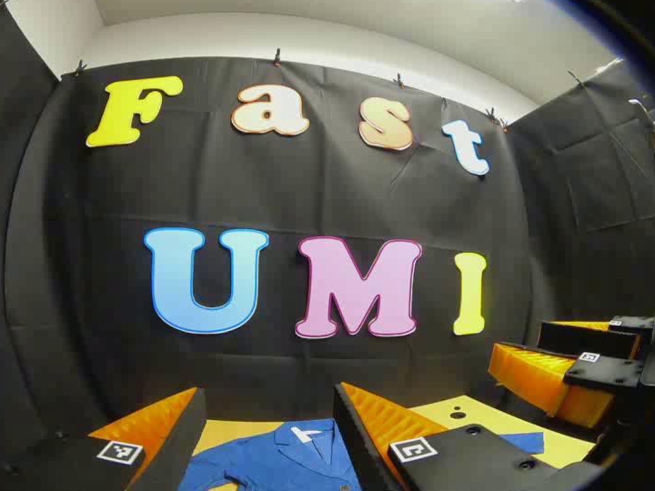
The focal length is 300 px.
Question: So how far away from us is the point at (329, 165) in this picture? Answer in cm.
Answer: Roughly 82.6 cm from the viewpoint.

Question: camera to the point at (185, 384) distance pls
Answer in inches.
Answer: About 25.6 in from the camera.

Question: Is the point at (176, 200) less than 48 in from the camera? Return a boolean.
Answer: true

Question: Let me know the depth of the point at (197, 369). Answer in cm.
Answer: Around 66.6 cm.

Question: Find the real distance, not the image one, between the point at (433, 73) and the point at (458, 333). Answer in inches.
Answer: About 47.6 in, straight-line.

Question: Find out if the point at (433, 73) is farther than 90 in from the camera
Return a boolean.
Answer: false

